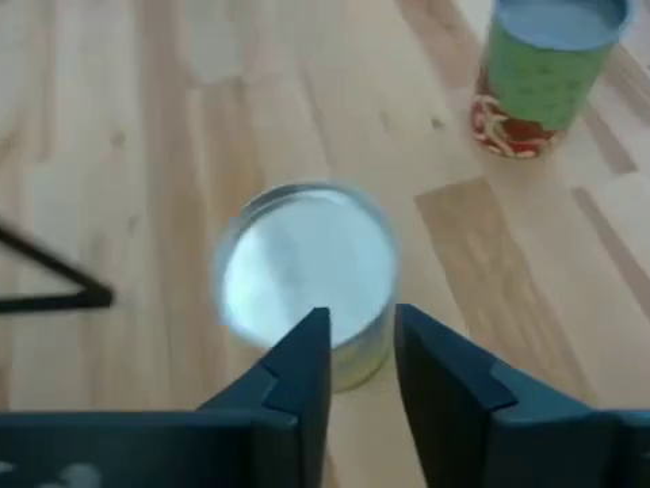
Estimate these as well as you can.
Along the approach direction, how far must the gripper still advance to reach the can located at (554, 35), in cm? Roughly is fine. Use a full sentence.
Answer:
For the fingertips to be even with the can located at (554, 35), the arm must advance 14 cm.
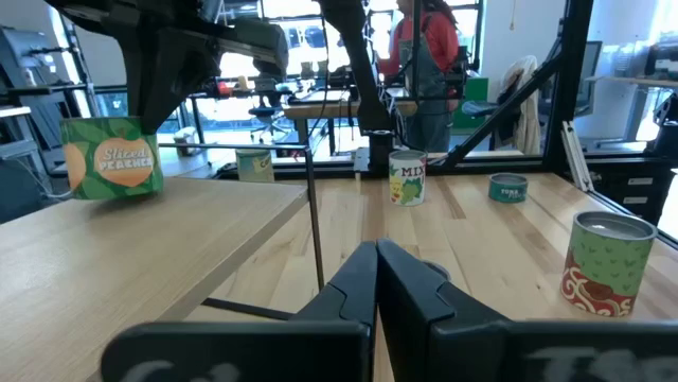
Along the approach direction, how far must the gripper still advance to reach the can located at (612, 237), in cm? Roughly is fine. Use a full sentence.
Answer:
For the fingertips to be even with the can located at (612, 237), the arm must advance 18 cm.
